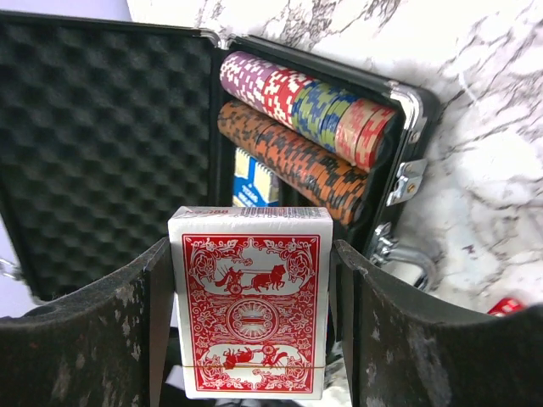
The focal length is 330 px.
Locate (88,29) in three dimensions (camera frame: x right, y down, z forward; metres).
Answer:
(-0.150, -0.143, 0.266)

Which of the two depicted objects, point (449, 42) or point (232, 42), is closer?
point (449, 42)

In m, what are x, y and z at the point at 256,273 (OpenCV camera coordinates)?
(-0.007, 0.028, 0.136)

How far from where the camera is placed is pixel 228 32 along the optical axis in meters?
0.360

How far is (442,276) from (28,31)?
1.157ft

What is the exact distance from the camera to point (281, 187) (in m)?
0.310

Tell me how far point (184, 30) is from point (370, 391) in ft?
1.001

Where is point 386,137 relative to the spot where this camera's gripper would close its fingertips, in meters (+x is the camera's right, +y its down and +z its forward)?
(0.068, -0.057, 0.034)

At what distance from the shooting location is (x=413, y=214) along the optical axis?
227mm

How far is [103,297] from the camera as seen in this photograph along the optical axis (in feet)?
0.279

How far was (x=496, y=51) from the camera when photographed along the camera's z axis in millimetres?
166

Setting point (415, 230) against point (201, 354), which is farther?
point (415, 230)

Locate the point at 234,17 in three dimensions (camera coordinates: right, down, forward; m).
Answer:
(-0.041, -0.197, 0.345)

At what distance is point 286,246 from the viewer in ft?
0.437

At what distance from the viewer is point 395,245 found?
0.211 metres

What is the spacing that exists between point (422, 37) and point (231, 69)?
15.5 centimetres

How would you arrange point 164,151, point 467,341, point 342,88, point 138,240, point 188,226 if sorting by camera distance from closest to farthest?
point 467,341
point 188,226
point 342,88
point 164,151
point 138,240

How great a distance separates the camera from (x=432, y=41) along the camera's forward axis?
0.191 metres

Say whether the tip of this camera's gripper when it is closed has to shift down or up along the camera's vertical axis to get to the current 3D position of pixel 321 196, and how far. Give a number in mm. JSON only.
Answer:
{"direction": "up", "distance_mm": 26}

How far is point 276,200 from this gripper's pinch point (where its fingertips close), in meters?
0.171

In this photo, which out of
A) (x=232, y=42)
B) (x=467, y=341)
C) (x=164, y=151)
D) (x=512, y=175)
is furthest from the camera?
(x=164, y=151)

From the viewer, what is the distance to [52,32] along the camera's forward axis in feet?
0.850

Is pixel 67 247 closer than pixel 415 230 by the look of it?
No

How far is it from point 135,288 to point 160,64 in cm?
26.8

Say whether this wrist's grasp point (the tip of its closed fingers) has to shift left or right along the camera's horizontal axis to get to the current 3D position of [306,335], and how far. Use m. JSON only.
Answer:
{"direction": "right", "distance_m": 0.020}

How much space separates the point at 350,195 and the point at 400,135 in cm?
4.7

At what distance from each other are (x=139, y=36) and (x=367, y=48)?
7.60 inches
